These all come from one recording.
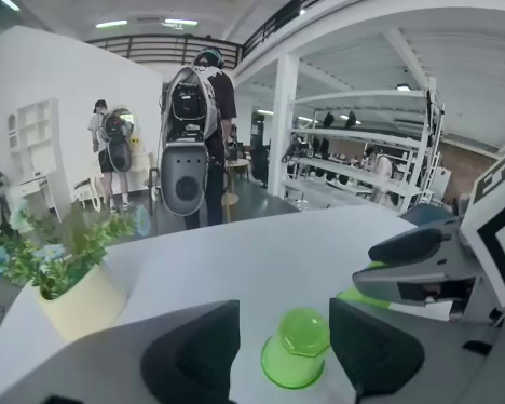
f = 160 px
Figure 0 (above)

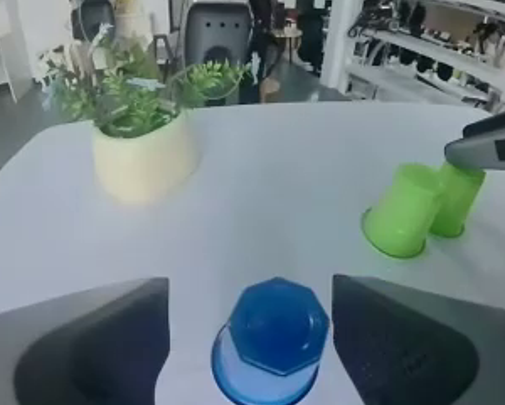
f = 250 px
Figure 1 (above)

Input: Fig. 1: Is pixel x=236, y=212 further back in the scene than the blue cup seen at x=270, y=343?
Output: Yes.
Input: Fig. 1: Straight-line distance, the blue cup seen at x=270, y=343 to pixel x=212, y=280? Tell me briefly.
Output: 13.2 cm or so.
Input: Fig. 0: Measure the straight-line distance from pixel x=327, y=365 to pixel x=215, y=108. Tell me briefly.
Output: Around 120.6 cm.
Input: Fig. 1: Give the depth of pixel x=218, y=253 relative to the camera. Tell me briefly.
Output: 23.6 cm or so.
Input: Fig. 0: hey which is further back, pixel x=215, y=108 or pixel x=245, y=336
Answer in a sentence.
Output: Pixel x=215, y=108, it's more distant.
